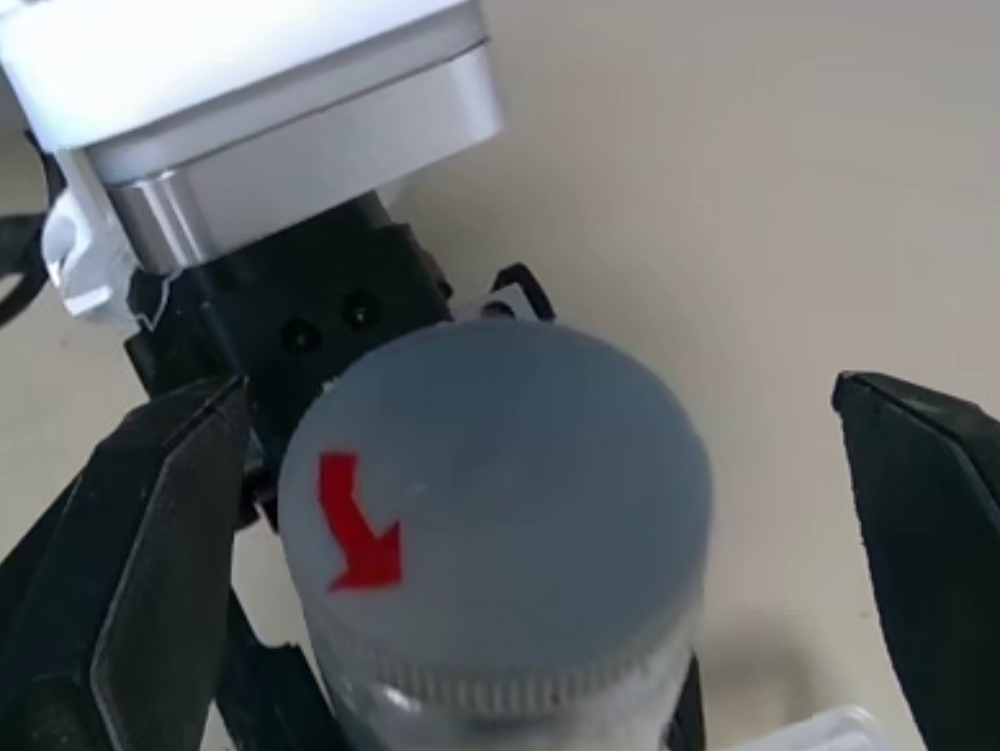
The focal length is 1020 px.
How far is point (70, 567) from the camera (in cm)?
8.6
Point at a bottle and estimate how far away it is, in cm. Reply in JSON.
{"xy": [497, 523], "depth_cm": 10.6}
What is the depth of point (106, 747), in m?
0.080
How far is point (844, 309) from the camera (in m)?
0.353
